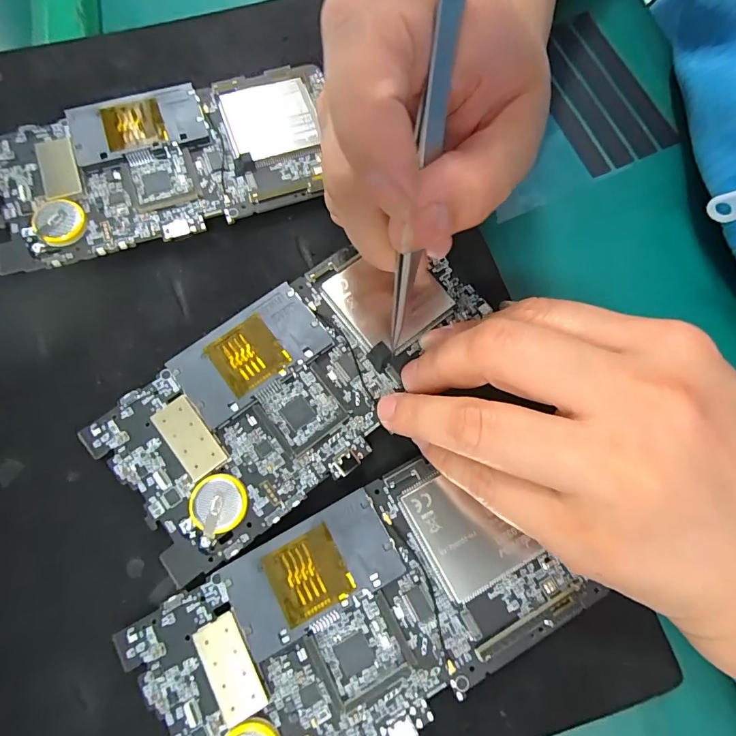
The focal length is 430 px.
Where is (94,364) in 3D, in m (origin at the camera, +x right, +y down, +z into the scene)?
(-0.111, -0.001, 0.173)

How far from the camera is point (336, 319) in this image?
0.176 meters

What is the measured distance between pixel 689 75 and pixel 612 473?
0.645 ft

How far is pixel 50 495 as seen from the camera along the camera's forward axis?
157 mm

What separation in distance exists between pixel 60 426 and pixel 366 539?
0.124 m

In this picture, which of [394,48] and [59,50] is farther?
[59,50]

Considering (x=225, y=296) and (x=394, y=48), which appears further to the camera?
(x=225, y=296)

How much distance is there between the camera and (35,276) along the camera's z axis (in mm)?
173

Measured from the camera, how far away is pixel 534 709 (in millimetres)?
148

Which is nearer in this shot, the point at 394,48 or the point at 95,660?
the point at 394,48

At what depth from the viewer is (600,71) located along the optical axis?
8.68 inches

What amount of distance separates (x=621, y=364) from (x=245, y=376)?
0.412 feet

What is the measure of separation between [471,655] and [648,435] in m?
0.095

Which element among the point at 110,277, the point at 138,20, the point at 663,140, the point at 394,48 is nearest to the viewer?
the point at 394,48

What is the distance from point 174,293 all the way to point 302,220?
0.065 metres

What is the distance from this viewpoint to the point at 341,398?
0.552 ft

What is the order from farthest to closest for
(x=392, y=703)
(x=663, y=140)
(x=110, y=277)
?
1. (x=663, y=140)
2. (x=110, y=277)
3. (x=392, y=703)

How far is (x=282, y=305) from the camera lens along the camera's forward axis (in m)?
0.172

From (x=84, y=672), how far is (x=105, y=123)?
0.216 metres

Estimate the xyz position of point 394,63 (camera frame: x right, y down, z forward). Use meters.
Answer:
(0.006, -0.064, 0.090)

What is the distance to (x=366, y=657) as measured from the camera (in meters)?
0.144

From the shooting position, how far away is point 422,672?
0.143 m

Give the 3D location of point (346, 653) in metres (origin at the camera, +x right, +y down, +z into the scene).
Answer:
(-0.007, 0.096, 0.144)
